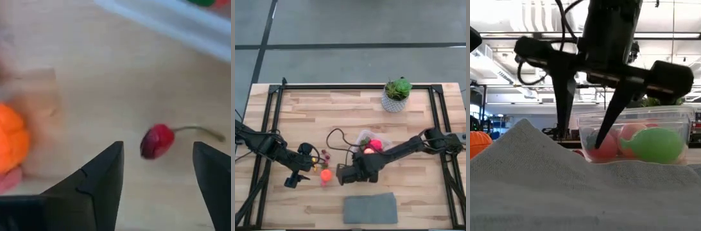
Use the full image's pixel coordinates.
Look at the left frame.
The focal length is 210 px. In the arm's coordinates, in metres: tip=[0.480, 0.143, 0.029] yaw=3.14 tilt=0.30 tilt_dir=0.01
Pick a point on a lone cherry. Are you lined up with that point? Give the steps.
Lone cherry: pixel (158, 140)
Going straight down, the gripper lands at: (170, 137)
Gap right in the image ~ -0.007 m
Gap up in the image ~ -0.001 m
Image right, in the arm's axes = (cos(yaw), sin(yaw)) = (cos(3.14), sin(3.14)) = (-1.000, 0.002)
Image up, in the arm's axes = (-sin(yaw), cos(yaw)) = (-0.002, -1.000)
Move = gap right * image right + gap up * image up = -0.007 * (-1.000, 0.002) + (-0.001) * (-0.002, -1.000) = (0.007, 0.001) m
New position = tip + move = (0.480, 0.143) + (0.007, 0.001) = (0.487, 0.144) m
Distance to move = sqrt(0.007**2 + 0.001**2) = 0.007 m
Lined up (within 0.02 m)? 0.007 < 0.02, so yes
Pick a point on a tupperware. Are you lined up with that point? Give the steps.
Tupperware: pixel (229, 38)
Going straight down, the gripper lands at: (170, 137)
Gap right in the image ~ 0.026 m
Gap up in the image ~ 0.055 m
Image right, in the arm's axes = (cos(yaw), sin(yaw)) = (cos(3.14), sin(3.14)) = (-1.000, 0.002)
Image up, in the arm's axes = (-sin(yaw), cos(yaw)) = (-0.002, -1.000)
Move = gap right * image right + gap up * image up = 0.026 * (-1.000, 0.002) + 0.055 * (-0.002, -1.000) = (-0.026, -0.055) m
New position = tip + move = (0.480, 0.143) + (-0.026, -0.055) = (0.454, 0.088) m
Distance to move = sqrt((-0.026)**2 + (-0.055)**2) = 0.061 m
Lined up (within 0.02 m)? 0.061 >= 0.02, so no
